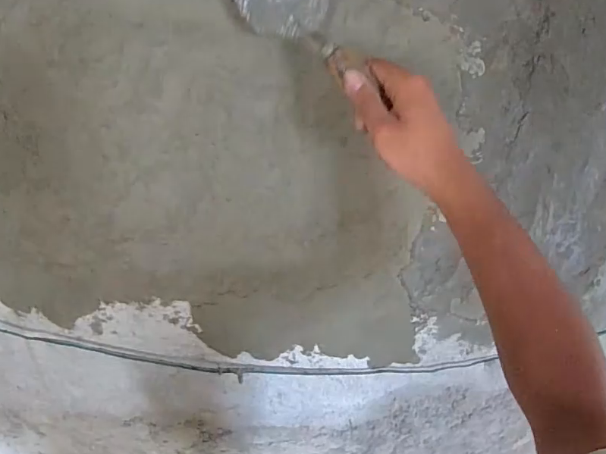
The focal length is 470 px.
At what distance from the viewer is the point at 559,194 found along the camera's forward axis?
63.4 centimetres

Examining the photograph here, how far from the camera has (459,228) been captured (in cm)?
38.9

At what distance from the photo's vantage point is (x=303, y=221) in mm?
602

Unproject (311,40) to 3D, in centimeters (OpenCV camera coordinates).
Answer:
(1.1, -18.7, 44.6)

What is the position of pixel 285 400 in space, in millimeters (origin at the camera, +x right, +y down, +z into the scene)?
(-28, 309, 793)

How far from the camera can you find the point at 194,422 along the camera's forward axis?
31.94 inches

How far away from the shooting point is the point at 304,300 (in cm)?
67.5

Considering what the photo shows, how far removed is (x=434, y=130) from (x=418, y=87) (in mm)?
44

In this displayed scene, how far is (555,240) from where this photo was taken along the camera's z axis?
0.683 m

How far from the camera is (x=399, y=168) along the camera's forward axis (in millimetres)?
389

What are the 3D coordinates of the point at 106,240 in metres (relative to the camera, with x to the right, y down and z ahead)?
(-0.258, 0.020, 0.578)

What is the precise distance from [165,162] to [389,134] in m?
0.278

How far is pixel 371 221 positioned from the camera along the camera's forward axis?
616 millimetres

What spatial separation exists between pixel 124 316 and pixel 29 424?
42.2cm

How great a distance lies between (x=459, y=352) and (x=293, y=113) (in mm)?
533

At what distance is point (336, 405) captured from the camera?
818 millimetres

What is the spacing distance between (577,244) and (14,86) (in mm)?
859
